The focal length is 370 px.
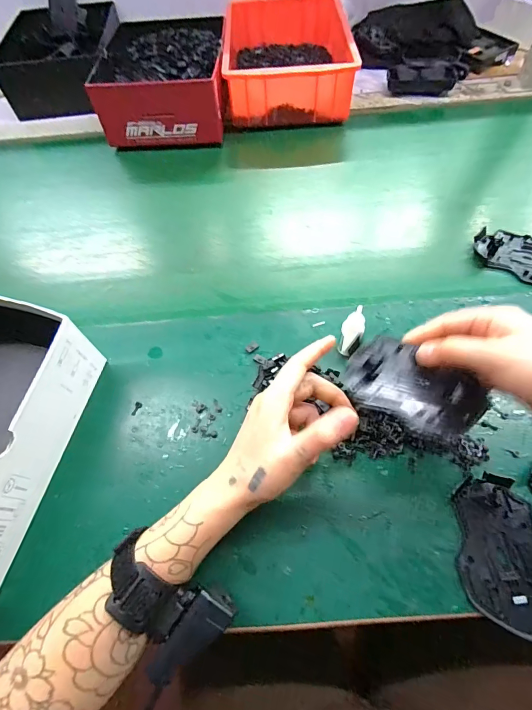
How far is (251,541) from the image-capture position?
0.320 m

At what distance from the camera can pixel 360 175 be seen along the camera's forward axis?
1.833 ft

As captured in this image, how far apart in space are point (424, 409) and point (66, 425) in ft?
1.067

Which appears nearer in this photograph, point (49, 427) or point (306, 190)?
point (49, 427)

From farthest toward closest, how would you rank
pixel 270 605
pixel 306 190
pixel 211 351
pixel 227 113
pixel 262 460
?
1. pixel 227 113
2. pixel 306 190
3. pixel 211 351
4. pixel 270 605
5. pixel 262 460

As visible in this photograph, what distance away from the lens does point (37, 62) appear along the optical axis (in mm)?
654

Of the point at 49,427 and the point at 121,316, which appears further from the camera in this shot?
the point at 121,316

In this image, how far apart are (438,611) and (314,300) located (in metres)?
0.317

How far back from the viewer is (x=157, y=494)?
0.344 metres

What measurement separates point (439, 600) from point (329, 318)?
280 mm

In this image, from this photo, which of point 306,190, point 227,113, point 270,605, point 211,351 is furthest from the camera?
point 227,113

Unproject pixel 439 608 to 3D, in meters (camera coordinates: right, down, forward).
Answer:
(0.139, 0.203, 0.296)

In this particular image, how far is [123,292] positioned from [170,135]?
0.293 metres

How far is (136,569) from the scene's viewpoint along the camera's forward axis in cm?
26.4

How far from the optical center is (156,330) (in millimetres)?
433

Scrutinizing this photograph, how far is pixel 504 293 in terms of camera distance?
43.3cm

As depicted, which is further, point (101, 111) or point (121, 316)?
point (101, 111)

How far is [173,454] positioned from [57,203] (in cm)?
43.1

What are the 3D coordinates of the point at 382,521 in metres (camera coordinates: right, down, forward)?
(0.103, 0.147, 0.327)

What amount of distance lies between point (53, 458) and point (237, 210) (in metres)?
0.393

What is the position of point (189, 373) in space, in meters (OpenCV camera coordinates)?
(-0.082, 0.020, 0.401)

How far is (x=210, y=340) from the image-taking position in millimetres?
421

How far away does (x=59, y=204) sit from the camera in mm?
545
